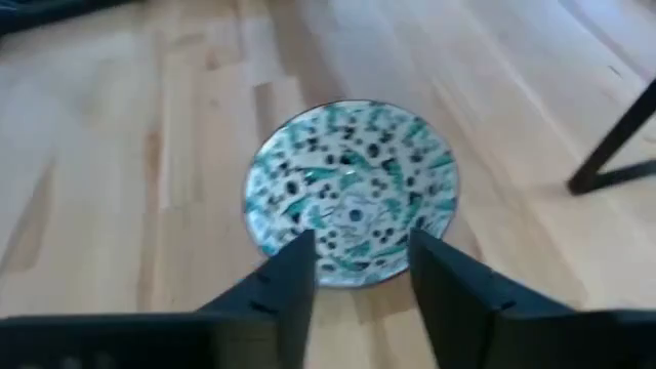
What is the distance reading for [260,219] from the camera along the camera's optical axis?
0.195 metres

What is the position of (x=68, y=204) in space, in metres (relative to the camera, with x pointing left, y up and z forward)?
(0.219, -0.017, 0.272)

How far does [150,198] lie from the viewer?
0.867ft

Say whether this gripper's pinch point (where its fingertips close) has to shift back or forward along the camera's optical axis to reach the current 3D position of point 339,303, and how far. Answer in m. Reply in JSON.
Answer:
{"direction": "forward", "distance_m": 0.095}

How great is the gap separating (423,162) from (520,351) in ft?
0.531

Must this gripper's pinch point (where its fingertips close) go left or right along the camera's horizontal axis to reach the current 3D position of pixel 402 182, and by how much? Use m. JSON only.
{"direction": "right", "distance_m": 0.034}

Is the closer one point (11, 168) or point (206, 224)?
point (206, 224)

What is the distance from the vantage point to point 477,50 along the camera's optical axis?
1.003 feet

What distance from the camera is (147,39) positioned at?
1.262 ft

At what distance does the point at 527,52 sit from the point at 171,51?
361mm

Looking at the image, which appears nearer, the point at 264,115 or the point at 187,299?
the point at 187,299

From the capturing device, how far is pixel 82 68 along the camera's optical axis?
37.1 centimetres

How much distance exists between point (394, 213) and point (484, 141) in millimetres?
97

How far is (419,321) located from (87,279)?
22.8 centimetres

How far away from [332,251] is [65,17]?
482 mm

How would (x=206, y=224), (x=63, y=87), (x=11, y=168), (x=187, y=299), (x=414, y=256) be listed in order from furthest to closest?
(x=63, y=87)
(x=11, y=168)
(x=206, y=224)
(x=187, y=299)
(x=414, y=256)

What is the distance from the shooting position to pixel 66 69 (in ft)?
1.228

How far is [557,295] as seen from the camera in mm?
191

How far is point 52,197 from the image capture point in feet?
0.911

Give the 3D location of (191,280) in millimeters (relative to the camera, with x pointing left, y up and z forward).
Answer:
(97, -65, 224)

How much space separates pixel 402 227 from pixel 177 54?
0.310m

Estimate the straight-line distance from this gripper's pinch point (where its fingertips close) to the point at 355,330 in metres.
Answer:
0.109

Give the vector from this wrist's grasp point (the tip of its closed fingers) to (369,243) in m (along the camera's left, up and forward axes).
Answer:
(-0.012, -0.020, 0.105)

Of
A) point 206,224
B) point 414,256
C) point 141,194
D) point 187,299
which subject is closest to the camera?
point 414,256

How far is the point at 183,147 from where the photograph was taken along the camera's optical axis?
289 mm

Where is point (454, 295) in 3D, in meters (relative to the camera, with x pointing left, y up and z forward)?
(-0.026, -0.024, 0.072)

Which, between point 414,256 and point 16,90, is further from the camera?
point 16,90
